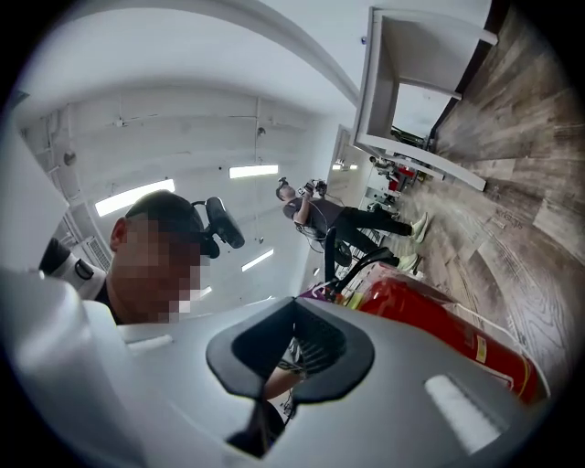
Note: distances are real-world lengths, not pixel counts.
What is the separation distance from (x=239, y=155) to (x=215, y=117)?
90.2 centimetres

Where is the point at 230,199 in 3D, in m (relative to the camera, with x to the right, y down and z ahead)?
(-1.535, -0.742, 3.045)

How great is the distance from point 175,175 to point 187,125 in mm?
852

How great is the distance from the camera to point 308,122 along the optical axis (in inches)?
123.08

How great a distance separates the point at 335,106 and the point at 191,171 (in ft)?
9.546

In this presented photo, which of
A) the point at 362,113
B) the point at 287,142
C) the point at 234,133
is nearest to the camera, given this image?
the point at 362,113

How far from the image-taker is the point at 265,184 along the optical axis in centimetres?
360.6

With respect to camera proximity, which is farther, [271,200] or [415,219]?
[271,200]

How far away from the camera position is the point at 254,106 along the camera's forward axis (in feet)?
6.529

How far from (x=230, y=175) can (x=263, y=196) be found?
1.636 metres

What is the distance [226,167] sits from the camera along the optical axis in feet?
8.264

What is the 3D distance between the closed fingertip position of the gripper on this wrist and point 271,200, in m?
4.166

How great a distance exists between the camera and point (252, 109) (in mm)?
2000

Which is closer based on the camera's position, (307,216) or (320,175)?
(307,216)

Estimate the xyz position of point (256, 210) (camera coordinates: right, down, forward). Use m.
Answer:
(-1.141, -0.592, 3.884)

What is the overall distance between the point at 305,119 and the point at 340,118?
3.038 ft

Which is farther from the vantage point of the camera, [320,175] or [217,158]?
[320,175]

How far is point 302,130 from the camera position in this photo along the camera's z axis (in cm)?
325.6

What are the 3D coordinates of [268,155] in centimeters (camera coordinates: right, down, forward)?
(-65.0, -177.3, 298.9)

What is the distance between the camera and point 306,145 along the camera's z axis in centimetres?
347.9

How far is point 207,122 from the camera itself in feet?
5.676

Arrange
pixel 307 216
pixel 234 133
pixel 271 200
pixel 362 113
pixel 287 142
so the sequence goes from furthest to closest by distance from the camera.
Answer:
1. pixel 271 200
2. pixel 287 142
3. pixel 234 133
4. pixel 307 216
5. pixel 362 113

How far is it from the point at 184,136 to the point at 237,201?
6.000ft

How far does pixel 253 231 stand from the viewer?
13.853 ft

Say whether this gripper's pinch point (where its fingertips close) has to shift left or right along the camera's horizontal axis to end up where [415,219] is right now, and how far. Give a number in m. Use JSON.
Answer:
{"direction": "right", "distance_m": 1.603}

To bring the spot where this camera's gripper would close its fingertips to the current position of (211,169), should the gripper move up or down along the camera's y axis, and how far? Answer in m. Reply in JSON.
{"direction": "up", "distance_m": 1.252}

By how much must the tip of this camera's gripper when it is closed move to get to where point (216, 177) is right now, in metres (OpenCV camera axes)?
(-1.615, -1.140, 2.382)
